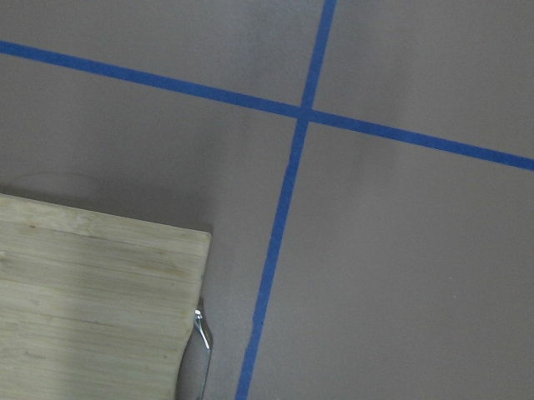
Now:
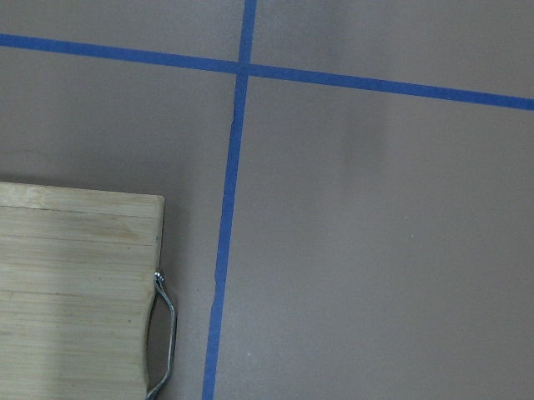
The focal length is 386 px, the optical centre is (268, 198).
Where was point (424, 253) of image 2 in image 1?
[463, 316]
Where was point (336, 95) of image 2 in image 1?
[393, 149]
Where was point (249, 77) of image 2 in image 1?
[310, 122]
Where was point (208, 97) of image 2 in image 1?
[265, 138]
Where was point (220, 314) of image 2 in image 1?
[254, 357]
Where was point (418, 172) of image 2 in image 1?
[466, 234]
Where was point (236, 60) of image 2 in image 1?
[298, 104]
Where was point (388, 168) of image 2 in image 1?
[437, 228]
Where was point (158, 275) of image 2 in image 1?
[198, 313]
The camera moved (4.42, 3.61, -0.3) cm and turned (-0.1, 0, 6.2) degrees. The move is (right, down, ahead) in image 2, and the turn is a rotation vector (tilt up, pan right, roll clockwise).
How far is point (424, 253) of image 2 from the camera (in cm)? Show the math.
Same point in image 1: (463, 316)
Lens distortion: small
Without the rotation = (463, 316) rotated by (0.1, 0, -6.2) degrees = (474, 294)
Shift in x = 474 - 424 = 50 px
Pixels from centre = 474 - 268 = 206 px
Depth = (focal length · move right - pixels from centre · move ahead) / shift = (386 · 4.42 - 206 · (-0.3)) / 50 = (1706.12 - (-61.8)) / 50 = 1767.92 / 50 = 35.4 cm
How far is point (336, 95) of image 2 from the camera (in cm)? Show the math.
Same point in image 1: (393, 149)
Lens distortion: small
Without the rotation = (393, 149) rotated by (0.1, 0, -6.2) degrees = (387, 135)
Shift in x = 387 - 336 = 51 px
Pixels from centre = 387 - 268 = 119 px
Depth = (focal length · move right - pixels from centre · move ahead) / shift = (386 · 4.42 - 119 · (-0.3)) / 51 = (1706.12 - (-35.7)) / 51 = 1741.82 / 51 = 34.2 cm
